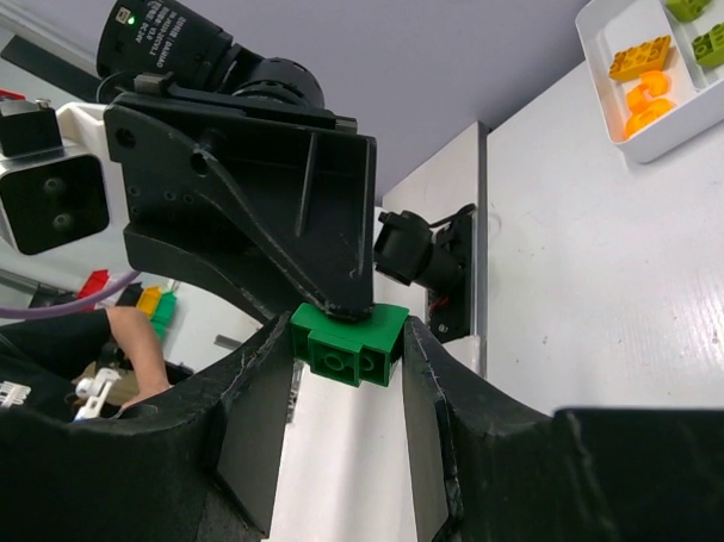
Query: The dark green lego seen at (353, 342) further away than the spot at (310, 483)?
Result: No
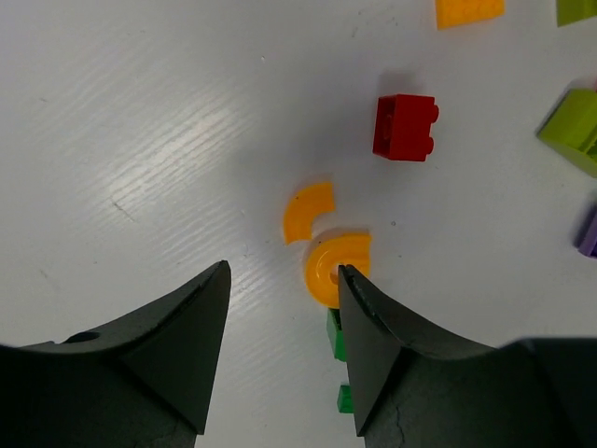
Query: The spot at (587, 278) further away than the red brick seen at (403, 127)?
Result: Yes
